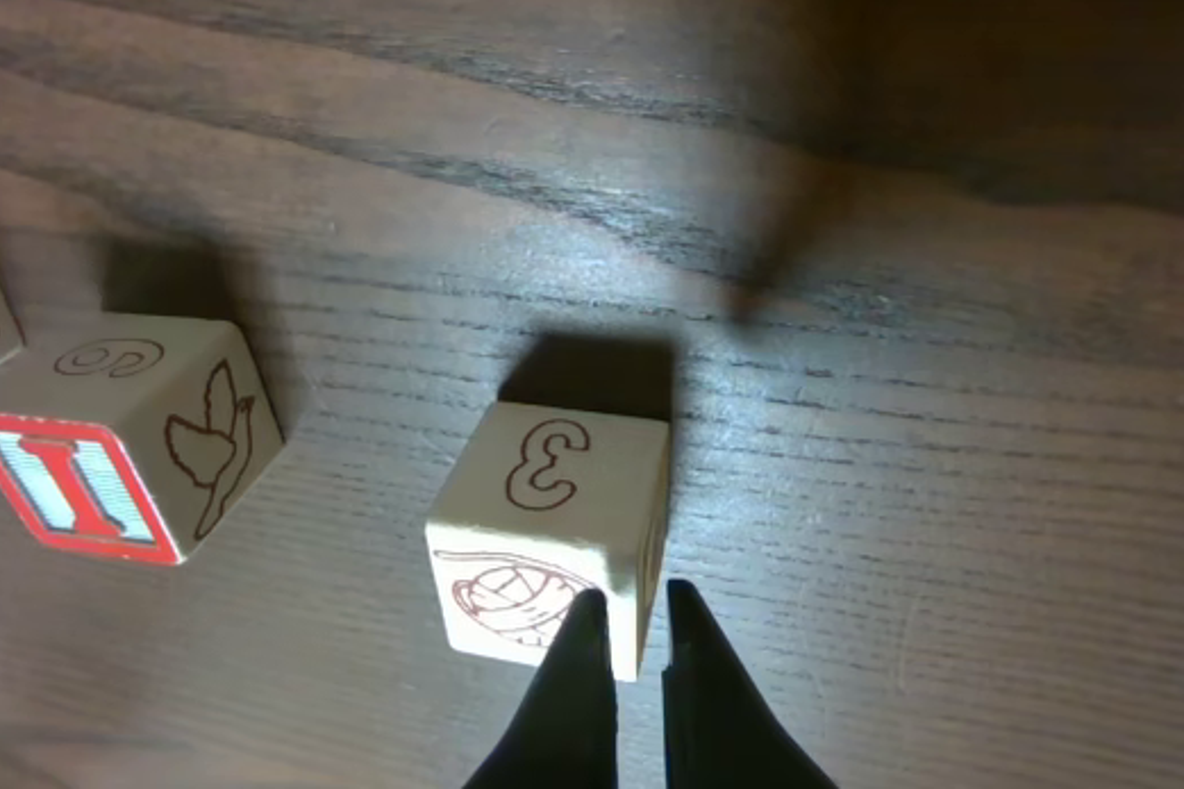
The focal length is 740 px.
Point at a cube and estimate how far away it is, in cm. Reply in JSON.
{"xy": [121, 435], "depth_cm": 10.7}
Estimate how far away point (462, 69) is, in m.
0.096
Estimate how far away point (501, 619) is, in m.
0.112
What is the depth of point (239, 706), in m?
0.211
